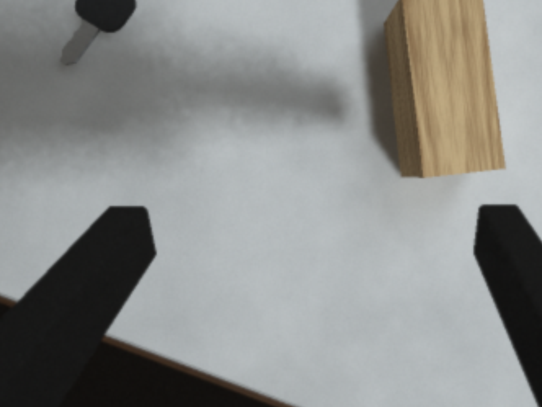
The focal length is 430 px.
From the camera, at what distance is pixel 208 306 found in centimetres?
20.9

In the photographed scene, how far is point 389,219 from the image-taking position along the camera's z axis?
0.202 metres

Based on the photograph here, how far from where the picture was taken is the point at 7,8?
20.4cm

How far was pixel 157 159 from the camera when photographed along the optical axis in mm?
206

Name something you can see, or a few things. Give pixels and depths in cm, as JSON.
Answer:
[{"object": "key", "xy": [98, 15], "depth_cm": 19.9}, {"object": "block", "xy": [443, 85], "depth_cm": 16.2}]

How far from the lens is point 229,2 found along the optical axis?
19.9cm

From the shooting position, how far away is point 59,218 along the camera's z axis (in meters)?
0.210

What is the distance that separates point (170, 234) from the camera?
208mm
